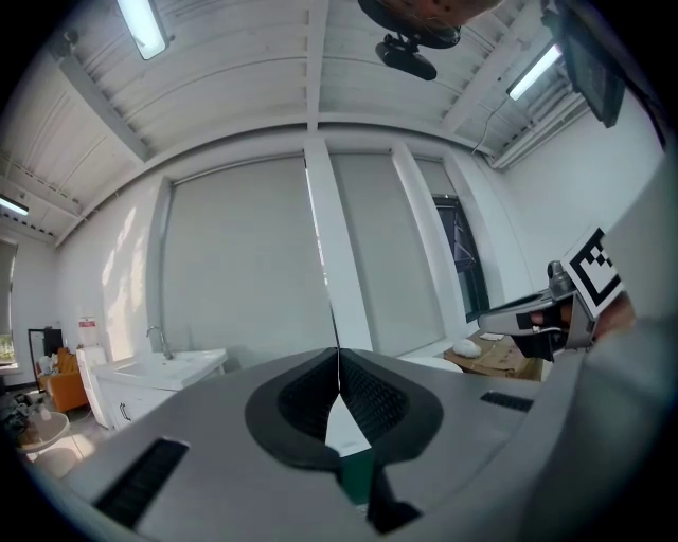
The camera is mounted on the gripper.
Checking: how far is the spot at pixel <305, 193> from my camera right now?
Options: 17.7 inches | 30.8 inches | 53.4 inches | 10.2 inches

53.4 inches

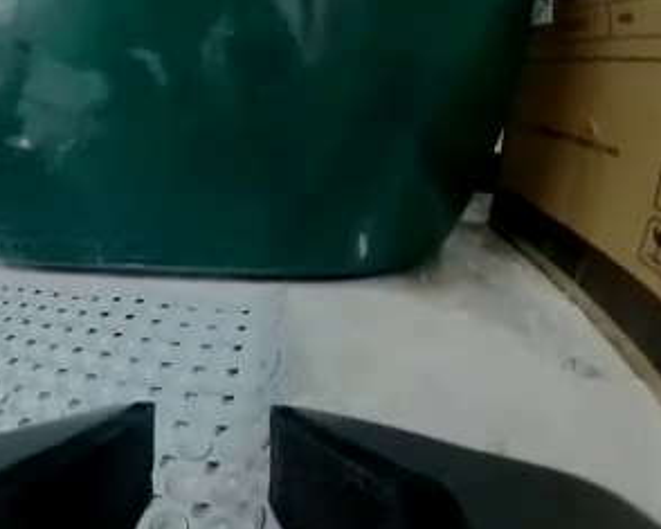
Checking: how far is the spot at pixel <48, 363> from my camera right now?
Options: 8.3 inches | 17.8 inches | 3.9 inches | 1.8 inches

8.3 inches

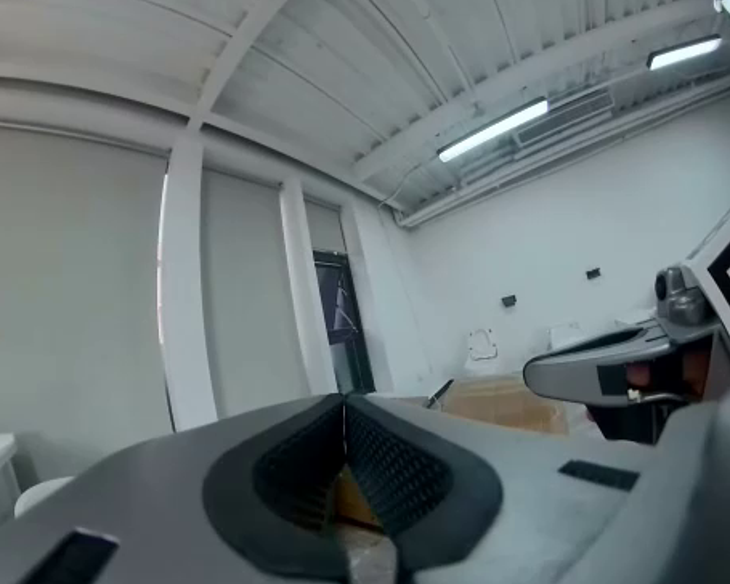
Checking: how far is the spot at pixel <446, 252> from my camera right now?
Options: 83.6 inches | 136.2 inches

136.2 inches

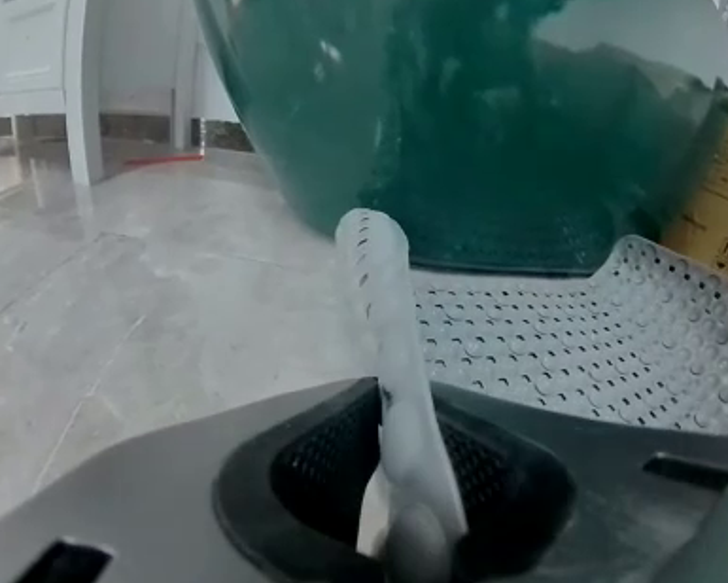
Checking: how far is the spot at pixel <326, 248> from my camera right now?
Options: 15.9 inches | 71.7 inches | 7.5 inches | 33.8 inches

15.9 inches

